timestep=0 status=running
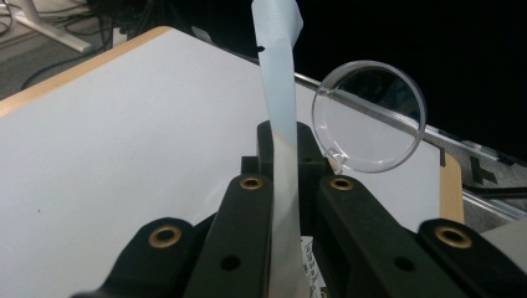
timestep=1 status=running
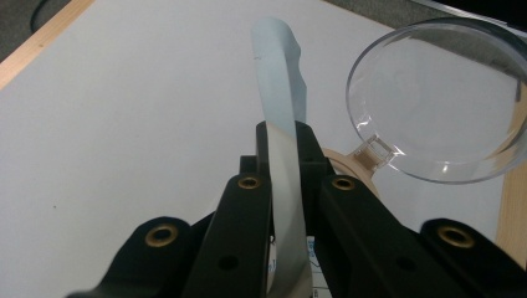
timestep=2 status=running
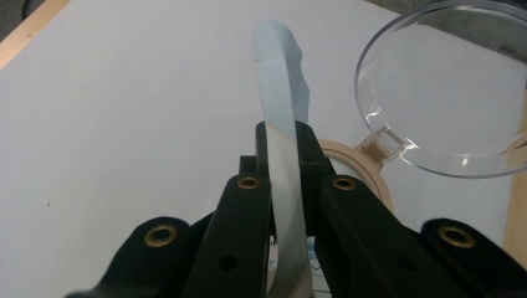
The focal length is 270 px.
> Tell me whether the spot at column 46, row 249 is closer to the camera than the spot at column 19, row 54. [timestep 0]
Yes.
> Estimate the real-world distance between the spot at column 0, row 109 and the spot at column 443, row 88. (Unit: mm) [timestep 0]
Approx. 1409 mm.
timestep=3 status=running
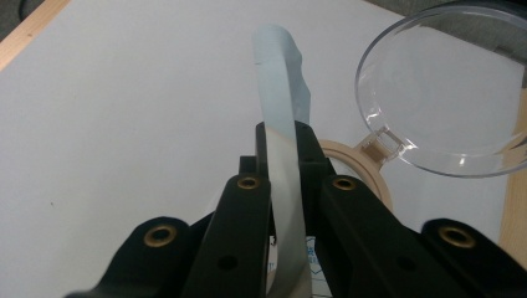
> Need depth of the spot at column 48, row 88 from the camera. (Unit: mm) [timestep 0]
Approx. 354 mm.
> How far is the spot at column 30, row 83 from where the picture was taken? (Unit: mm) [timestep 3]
Approx. 267 mm.
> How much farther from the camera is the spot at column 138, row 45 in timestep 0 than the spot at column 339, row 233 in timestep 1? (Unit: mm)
384 mm.
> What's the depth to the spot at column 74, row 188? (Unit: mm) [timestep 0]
Approx. 266 mm.
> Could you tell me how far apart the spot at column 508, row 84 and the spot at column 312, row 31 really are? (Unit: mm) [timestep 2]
Approx. 225 mm.
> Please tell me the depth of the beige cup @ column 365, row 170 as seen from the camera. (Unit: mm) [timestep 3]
Approx. 161 mm.
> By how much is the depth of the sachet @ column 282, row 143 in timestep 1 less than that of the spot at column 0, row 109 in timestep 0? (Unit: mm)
219 mm.
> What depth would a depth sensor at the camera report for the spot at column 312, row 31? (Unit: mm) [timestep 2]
Approx. 308 mm.
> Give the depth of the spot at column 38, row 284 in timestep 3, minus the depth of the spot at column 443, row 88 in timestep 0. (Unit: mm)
-960 mm.
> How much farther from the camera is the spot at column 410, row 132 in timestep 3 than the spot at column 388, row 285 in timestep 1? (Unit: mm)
96 mm.
